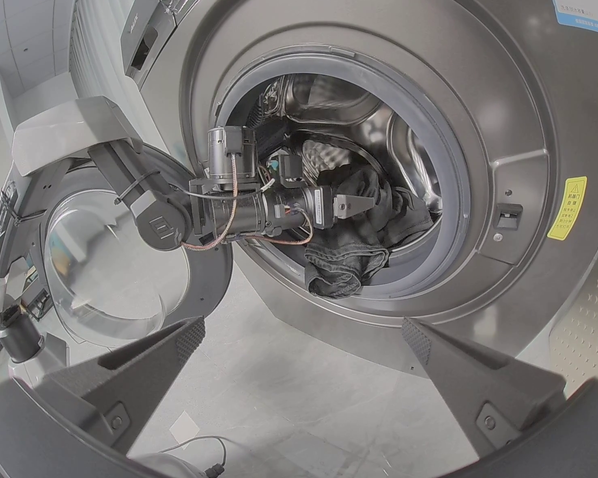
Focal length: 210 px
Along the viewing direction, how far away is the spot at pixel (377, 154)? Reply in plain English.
I'd say 414 millimeters.
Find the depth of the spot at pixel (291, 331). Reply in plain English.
638 millimeters or so.
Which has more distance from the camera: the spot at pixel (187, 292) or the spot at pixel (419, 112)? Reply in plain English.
Farther: the spot at pixel (187, 292)
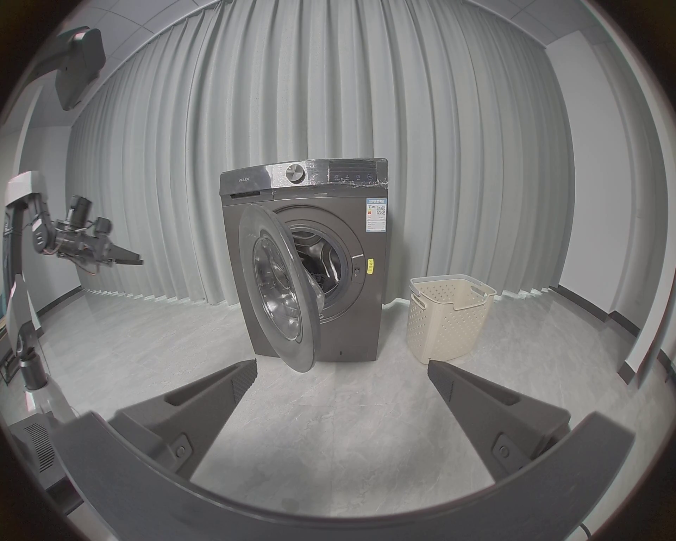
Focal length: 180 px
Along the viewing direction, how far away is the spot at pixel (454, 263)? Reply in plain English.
I'd say 1180 millimeters.
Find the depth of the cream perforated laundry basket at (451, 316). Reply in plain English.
649 millimeters or so.
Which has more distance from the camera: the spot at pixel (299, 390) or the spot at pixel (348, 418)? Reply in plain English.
Farther: the spot at pixel (299, 390)
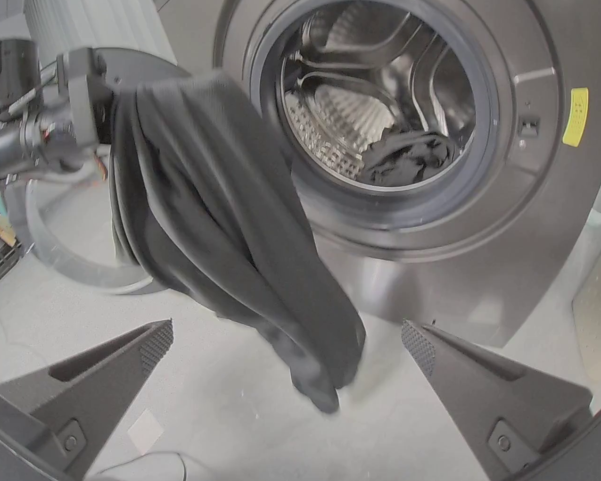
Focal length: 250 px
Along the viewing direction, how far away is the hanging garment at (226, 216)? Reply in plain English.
I'd say 188 millimeters.
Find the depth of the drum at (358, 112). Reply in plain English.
528 millimeters or so.
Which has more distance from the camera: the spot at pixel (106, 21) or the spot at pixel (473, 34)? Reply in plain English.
Farther: the spot at pixel (106, 21)
